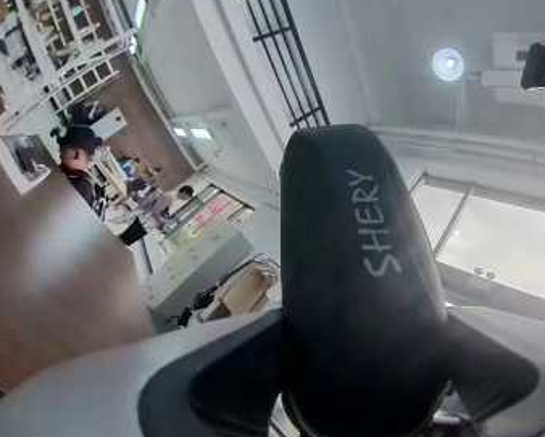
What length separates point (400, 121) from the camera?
463.2 cm

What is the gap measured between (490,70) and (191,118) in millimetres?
5859

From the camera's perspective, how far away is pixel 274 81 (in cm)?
319.8

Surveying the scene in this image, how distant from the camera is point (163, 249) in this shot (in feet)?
20.641

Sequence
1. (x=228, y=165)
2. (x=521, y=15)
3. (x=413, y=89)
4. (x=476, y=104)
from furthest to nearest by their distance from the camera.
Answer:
(x=228, y=165) > (x=413, y=89) > (x=476, y=104) > (x=521, y=15)

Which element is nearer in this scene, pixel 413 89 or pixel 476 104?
pixel 476 104

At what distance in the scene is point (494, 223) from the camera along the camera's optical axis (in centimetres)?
245.3

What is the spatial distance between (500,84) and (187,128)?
6341 millimetres

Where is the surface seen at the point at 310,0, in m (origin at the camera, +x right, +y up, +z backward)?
(0.330, 3.457, -3.040)

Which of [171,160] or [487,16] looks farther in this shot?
[171,160]

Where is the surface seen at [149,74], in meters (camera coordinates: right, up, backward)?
(-3.910, 4.001, -6.676)

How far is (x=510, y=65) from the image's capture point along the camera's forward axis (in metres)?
1.856

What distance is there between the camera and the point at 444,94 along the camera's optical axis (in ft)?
11.123

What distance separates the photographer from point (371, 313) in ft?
0.324

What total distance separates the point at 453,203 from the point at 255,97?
130.77 inches

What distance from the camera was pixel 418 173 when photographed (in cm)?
363.8

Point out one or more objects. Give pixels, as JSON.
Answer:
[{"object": "case", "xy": [352, 258]}]

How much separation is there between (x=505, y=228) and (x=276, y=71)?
156.20 inches
